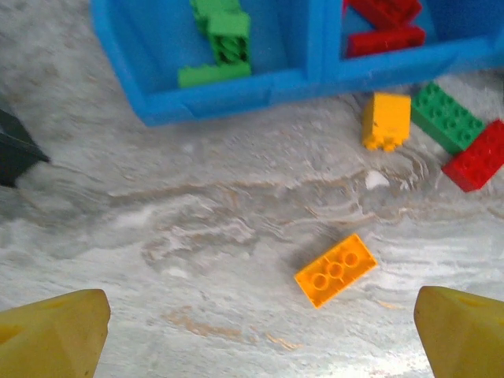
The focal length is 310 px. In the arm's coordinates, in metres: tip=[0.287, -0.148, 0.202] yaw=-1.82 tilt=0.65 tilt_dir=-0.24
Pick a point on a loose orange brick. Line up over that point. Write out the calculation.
Loose orange brick: at (335, 269)
Going straight down, the gripper lands at: (261, 270)
Offset right in the picture ≈ 0.062 m
Offset up in the picture ≈ 0.001 m
Picture right, in the arm's axes = (cos(yaw), sin(yaw)) = (cos(-1.82), sin(-1.82)) = (-0.247, -0.969)
Picture up, in the arm's axes = (-sin(yaw), cos(yaw)) = (0.969, -0.247)
Move = offset right · picture right + offset up · picture up = 0.062 · (-0.247, -0.969) + 0.001 · (0.969, -0.247) = (-0.014, -0.060) m
Goal = tip + move = (0.287, -0.148) + (-0.014, -0.060) = (0.273, -0.208) m
Length of the move = √((-0.014)² + (-0.060)²) = 0.062 m
Already lined up (within 0.02 m)? 0.062 ≥ 0.02, so no
